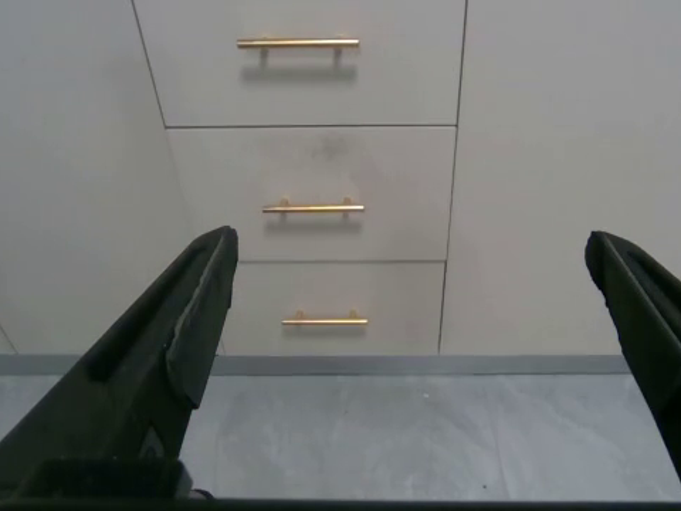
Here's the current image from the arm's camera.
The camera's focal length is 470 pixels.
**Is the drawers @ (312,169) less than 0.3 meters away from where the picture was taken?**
No

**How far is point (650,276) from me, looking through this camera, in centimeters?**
10 centimeters

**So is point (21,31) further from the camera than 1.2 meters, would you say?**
No

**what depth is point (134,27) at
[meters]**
0.58 meters

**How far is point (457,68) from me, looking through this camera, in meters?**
0.58 meters

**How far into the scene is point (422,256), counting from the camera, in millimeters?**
757 millimeters

